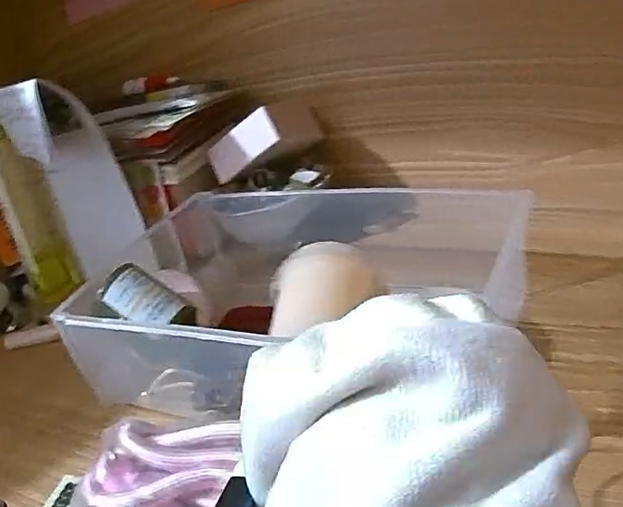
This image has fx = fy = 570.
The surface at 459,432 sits 8.4 cm from the camera.
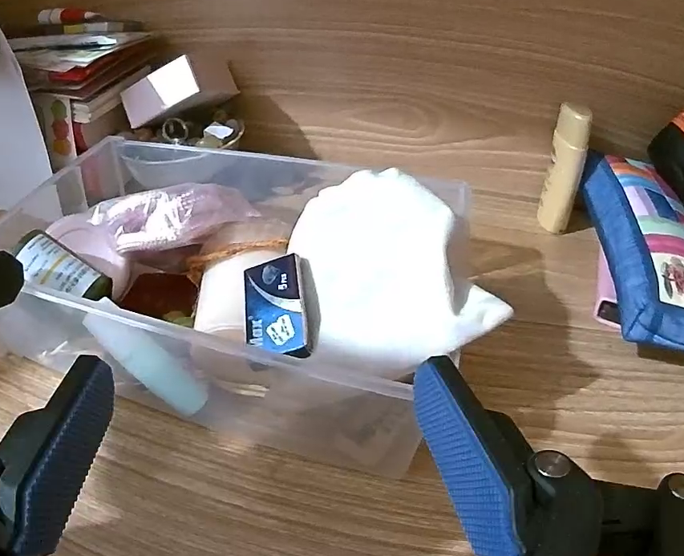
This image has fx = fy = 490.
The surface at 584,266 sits 34.8 cm from the camera.
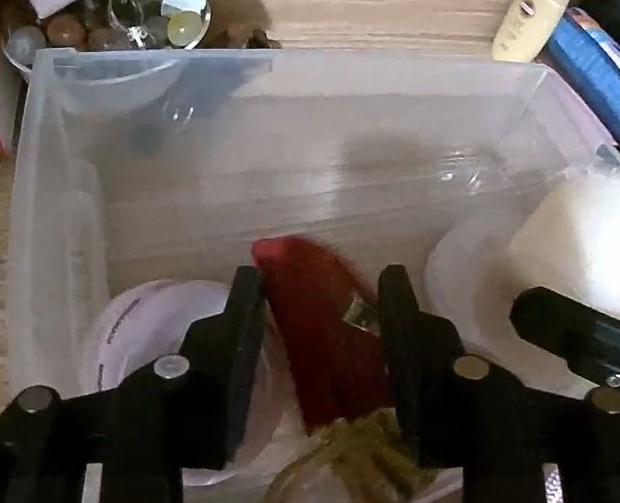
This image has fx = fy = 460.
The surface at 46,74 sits 12.8 cm from the camera.
